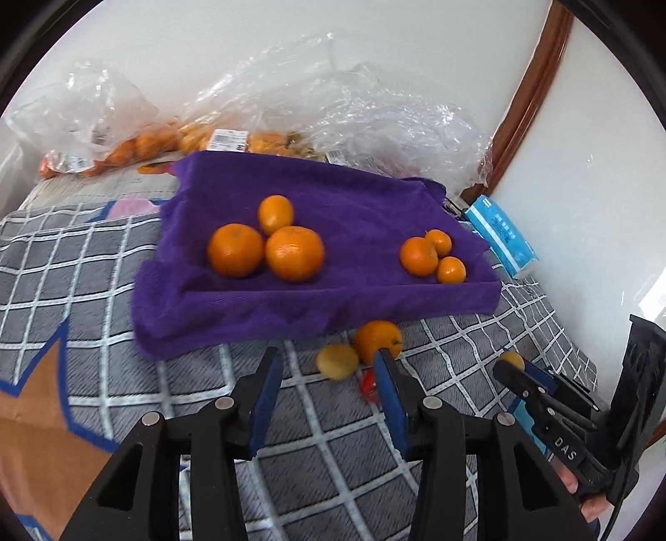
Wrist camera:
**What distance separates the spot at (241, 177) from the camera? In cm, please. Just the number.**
24.9

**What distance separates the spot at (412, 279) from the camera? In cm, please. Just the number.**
24.8

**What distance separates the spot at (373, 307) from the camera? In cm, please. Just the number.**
17.6

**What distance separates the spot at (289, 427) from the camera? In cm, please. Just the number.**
12.7

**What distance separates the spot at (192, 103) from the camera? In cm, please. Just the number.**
26.2

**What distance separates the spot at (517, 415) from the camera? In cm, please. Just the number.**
17.4

